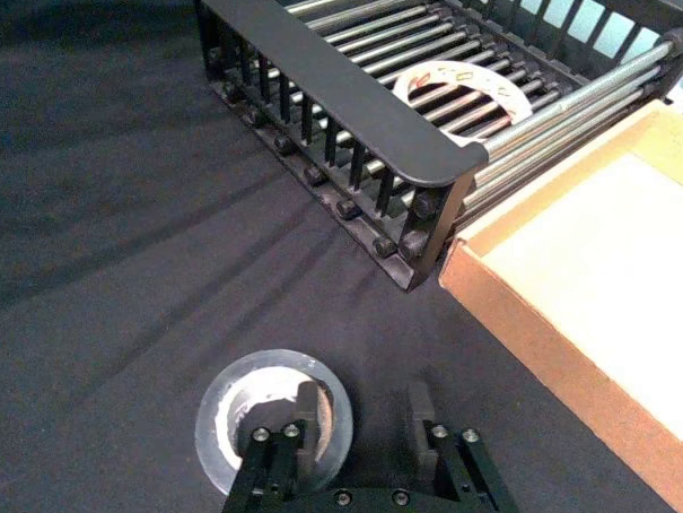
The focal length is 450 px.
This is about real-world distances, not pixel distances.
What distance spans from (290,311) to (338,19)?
247 millimetres

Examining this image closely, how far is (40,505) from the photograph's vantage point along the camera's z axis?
16.6 centimetres

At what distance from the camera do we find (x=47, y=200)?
0.820 ft

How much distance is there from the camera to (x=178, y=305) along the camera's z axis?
21.8cm

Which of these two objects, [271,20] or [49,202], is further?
[49,202]

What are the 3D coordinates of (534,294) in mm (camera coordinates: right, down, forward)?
(104, 20, 237)

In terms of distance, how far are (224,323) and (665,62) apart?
11.68 inches

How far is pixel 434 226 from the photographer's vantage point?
0.189 m

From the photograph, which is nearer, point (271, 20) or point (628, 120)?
point (271, 20)

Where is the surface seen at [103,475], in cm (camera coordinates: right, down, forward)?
(-9.4, 8.6, 17.3)

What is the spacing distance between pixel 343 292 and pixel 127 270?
0.111 meters

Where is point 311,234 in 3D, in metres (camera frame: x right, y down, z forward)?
(-0.017, -0.012, 0.250)

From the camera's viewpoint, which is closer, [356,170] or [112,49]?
[356,170]

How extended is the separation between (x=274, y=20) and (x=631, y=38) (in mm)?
242

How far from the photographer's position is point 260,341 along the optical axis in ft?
0.689

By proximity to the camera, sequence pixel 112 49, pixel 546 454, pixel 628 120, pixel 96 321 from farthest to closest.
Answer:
pixel 112 49 > pixel 628 120 > pixel 96 321 > pixel 546 454

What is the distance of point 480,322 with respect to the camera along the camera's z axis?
8.81 inches

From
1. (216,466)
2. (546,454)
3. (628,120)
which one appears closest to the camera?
(216,466)

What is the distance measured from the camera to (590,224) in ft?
0.888

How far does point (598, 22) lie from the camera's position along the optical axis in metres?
0.306

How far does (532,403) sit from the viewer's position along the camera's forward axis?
0.661 feet

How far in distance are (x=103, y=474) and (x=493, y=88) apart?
1.066 feet

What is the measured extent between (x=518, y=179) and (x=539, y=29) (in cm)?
19.3
